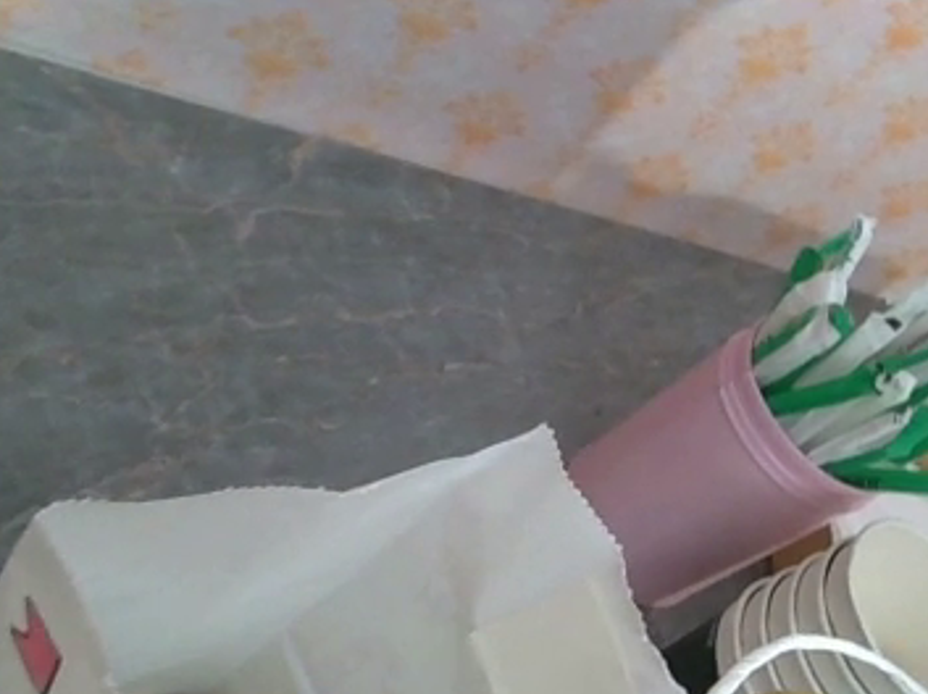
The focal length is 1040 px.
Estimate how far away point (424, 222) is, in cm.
65.1
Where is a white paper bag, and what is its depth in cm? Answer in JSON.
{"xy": [429, 626], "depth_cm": 28.0}
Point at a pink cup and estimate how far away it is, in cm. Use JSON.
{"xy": [697, 482], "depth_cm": 51.2}
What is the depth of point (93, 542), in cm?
16.9
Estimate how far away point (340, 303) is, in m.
0.579
